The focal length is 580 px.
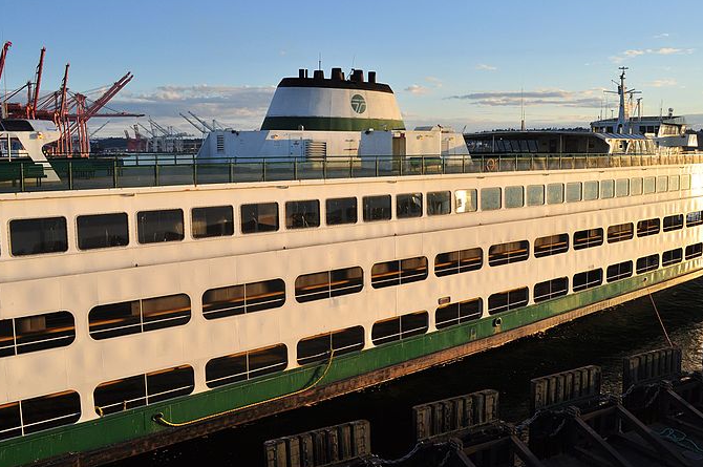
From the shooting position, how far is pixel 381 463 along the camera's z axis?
14.5 metres

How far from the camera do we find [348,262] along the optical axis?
1987cm

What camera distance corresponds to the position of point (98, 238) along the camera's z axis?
15.7 m

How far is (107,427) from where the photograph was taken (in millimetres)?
15978

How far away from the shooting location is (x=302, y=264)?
18.9 m

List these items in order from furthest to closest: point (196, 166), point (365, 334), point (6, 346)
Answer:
1. point (365, 334)
2. point (196, 166)
3. point (6, 346)

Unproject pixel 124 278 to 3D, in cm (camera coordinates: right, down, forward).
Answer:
(-603, 119, 1583)

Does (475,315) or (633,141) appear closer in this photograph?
(475,315)

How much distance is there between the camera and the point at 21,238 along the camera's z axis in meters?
14.8

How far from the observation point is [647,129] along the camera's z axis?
49023 millimetres

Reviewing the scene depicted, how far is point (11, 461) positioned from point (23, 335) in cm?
311

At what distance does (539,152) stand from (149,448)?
3242 centimetres

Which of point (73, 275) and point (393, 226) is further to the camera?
point (393, 226)

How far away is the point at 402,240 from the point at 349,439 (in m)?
8.23

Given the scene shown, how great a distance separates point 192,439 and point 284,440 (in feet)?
19.8

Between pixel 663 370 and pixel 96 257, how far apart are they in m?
17.8

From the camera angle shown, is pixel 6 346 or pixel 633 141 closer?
pixel 6 346

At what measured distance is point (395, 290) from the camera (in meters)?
21.0

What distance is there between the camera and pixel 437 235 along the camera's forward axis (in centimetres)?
2209

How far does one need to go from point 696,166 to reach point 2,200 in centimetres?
3529

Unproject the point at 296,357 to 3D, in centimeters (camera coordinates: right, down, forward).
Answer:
(-177, 398, 1904)

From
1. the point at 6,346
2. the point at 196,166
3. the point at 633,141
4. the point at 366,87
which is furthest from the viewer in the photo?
the point at 633,141

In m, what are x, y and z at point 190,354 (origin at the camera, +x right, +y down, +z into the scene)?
(-4.58, 3.43, 16.95)
